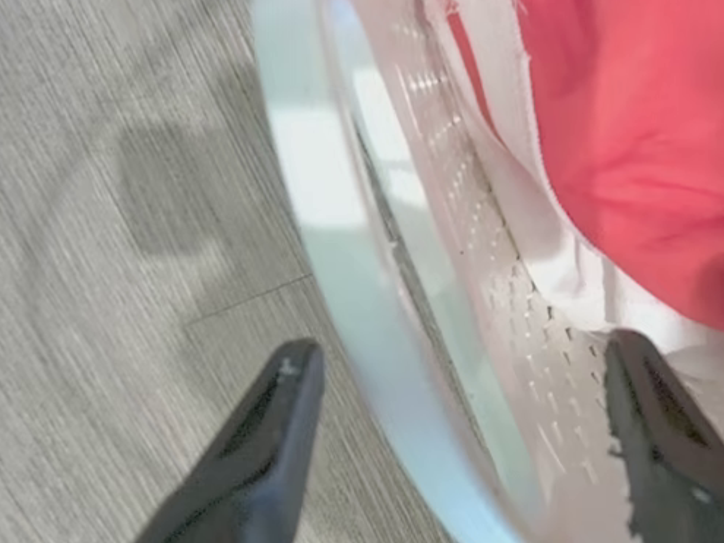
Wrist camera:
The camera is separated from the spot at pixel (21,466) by 0.320 m.
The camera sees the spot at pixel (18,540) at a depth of 0.331 m.
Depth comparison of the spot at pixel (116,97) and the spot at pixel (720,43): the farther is the spot at pixel (116,97).
